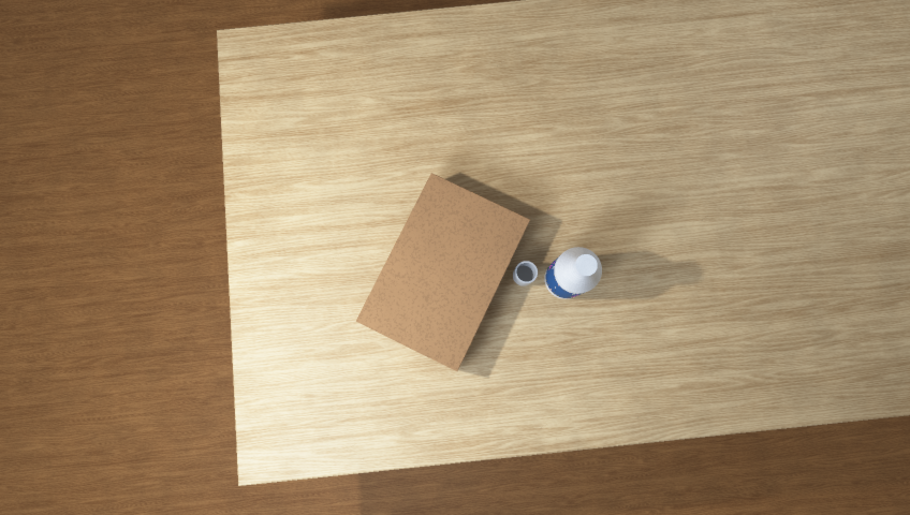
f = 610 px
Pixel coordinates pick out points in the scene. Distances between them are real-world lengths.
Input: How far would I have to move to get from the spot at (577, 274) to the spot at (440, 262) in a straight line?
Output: 8.4 in
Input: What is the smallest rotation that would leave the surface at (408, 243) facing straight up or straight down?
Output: 0°
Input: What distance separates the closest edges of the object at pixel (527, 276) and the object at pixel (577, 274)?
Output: 0.7 in
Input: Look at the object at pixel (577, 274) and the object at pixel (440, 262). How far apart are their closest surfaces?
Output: 2.4 in
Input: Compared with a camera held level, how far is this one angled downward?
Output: 82°
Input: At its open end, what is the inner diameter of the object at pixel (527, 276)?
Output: 1.2 in
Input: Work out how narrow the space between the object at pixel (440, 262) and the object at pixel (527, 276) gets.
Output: 0.5 in
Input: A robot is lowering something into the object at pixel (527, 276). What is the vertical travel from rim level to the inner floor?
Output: 1.4 in
